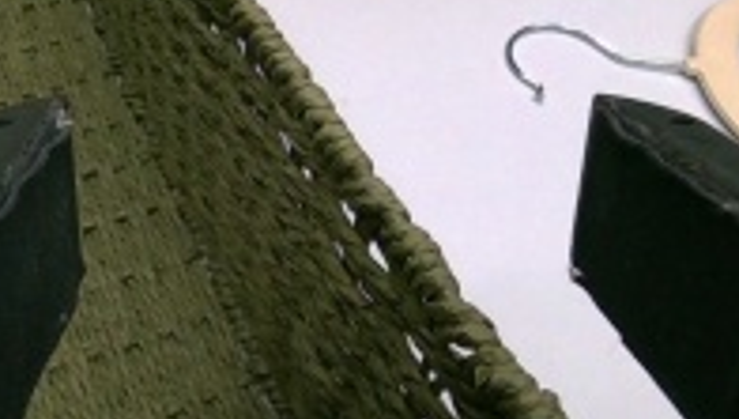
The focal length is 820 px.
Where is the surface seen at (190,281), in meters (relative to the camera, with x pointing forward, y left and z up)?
(0.266, 0.059, -0.023)

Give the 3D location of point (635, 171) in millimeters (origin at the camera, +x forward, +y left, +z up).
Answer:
(96, -30, 4)

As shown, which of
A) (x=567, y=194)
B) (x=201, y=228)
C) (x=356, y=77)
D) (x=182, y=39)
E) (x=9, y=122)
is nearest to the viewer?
(x=9, y=122)

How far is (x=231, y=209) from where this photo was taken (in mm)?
228

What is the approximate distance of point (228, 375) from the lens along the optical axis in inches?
9.76

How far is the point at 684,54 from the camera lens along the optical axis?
38.5 cm

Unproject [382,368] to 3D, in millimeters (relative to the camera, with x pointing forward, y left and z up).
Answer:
(167, -2, -31)

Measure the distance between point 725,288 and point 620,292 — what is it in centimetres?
1.9

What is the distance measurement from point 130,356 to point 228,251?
44mm

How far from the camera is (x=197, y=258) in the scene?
272mm

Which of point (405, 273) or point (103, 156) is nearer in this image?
point (405, 273)

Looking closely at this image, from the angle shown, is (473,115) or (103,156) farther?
(473,115)

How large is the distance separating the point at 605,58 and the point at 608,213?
290 millimetres

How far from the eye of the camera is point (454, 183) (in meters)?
0.315

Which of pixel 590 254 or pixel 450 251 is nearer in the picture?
pixel 590 254

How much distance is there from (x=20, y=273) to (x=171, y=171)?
0.201 metres

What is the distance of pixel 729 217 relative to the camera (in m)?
0.082

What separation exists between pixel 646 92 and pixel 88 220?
0.239 m

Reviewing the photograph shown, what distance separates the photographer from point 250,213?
0.706 ft

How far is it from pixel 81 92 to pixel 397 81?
0.427 feet

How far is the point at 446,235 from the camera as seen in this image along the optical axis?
29.9cm

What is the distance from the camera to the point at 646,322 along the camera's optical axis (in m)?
0.097

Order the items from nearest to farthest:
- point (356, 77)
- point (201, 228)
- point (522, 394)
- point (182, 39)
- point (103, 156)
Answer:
1. point (522, 394)
2. point (182, 39)
3. point (201, 228)
4. point (103, 156)
5. point (356, 77)
